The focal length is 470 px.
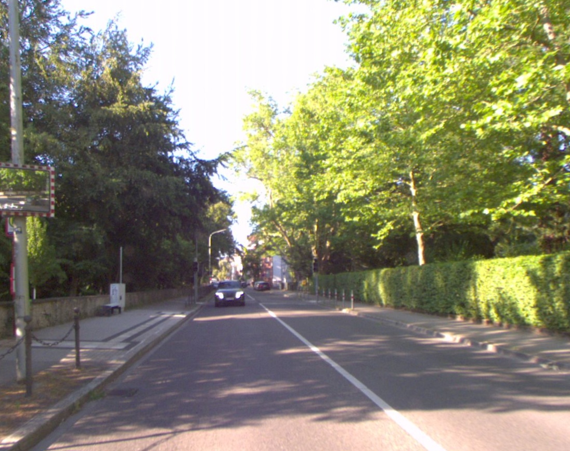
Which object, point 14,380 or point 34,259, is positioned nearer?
point 14,380

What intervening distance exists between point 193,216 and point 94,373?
25793 millimetres

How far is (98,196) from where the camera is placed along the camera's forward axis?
882 inches

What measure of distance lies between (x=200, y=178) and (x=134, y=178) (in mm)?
11303

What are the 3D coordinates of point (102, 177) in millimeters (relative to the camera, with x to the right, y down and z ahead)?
(-9517, -2344, 22596)

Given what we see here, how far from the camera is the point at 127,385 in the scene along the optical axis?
24.2 feet

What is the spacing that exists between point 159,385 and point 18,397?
214cm

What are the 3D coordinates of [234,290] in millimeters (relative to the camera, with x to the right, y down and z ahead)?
(-3882, 4041, 28911)

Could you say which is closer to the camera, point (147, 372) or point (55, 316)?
point (147, 372)

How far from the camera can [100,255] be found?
24.0 m

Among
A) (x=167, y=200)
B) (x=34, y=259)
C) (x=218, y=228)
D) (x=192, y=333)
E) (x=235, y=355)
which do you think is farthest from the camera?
(x=218, y=228)

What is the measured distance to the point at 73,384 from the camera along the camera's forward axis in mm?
6996

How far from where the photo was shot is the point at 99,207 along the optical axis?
2395 cm

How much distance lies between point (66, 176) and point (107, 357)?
15.3 metres

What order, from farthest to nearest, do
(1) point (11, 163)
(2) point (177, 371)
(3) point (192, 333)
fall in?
(3) point (192, 333)
(2) point (177, 371)
(1) point (11, 163)

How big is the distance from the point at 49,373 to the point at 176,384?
242cm

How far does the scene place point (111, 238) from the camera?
28.4 meters

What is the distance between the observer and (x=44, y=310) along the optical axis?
12789 millimetres

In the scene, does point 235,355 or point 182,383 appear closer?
point 182,383

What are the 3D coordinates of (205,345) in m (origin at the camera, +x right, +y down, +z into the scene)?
(-2.36, 3.09, 11.80)

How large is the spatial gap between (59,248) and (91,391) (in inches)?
693

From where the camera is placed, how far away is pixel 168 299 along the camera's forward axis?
116ft

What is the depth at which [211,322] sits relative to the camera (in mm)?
18703
